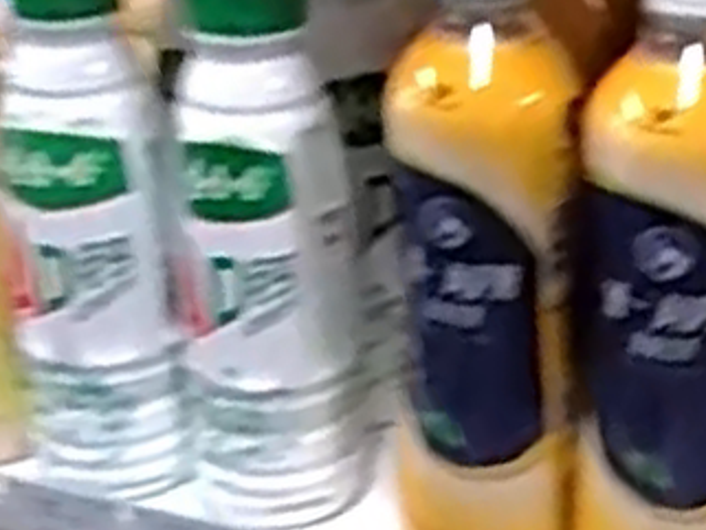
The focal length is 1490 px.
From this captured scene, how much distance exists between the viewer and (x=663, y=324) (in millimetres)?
443

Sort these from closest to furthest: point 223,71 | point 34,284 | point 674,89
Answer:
1. point 674,89
2. point 223,71
3. point 34,284

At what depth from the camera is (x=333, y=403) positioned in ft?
1.75

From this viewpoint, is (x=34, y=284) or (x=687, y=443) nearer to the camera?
(x=687, y=443)

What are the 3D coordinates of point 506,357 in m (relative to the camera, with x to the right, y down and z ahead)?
(0.051, 0.030, 0.489)

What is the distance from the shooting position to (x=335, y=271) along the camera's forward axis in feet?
1.71

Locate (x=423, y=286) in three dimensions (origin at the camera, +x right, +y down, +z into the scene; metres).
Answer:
(0.022, 0.007, 0.476)

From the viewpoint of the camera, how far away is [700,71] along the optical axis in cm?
43.3

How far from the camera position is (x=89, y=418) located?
0.56 metres

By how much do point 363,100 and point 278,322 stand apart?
9.7cm

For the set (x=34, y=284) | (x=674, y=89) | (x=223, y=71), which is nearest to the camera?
(x=674, y=89)

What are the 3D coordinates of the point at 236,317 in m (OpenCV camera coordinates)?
(-0.040, 0.018, 0.515)

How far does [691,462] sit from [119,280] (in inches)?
8.28

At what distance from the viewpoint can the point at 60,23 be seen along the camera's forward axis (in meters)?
0.50

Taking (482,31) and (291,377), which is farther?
(291,377)

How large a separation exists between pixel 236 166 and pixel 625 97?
0.13 metres

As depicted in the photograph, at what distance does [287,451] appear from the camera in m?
0.53

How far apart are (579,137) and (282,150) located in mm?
102

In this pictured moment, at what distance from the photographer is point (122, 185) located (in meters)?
0.52

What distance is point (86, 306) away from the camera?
0.54 m

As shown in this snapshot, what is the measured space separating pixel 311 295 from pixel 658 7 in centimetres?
16.0

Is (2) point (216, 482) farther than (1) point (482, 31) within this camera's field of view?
Yes

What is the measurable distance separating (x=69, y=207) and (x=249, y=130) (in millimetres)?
71
